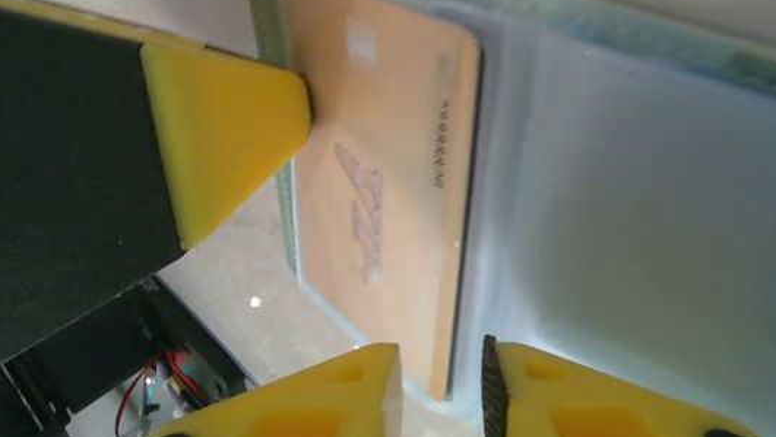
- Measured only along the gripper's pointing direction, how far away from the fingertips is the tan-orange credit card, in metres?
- 0.037 metres ahead.
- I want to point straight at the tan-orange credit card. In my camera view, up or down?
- Go up.
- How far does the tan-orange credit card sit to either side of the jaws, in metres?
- Estimate: 0.013 metres left.
